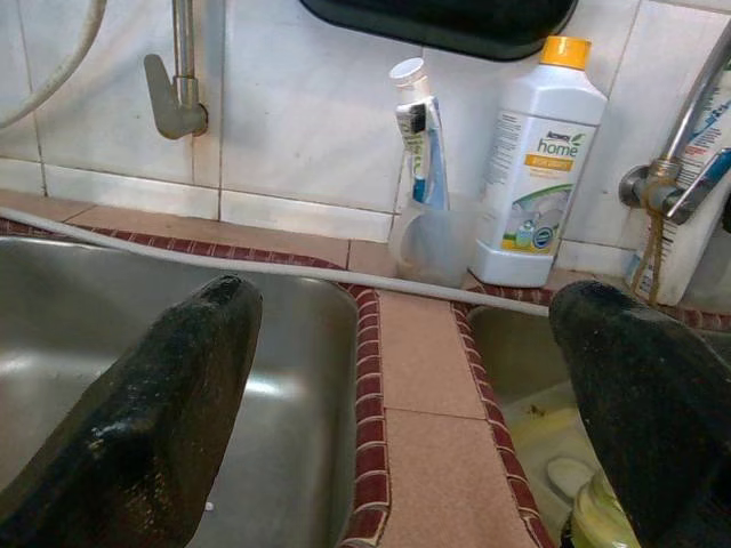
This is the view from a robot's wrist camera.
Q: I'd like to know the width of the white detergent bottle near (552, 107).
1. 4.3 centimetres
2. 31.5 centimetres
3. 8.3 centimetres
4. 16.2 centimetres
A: 3
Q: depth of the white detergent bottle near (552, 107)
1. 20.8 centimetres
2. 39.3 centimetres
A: 2
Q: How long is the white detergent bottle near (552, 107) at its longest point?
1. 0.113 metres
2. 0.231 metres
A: 2
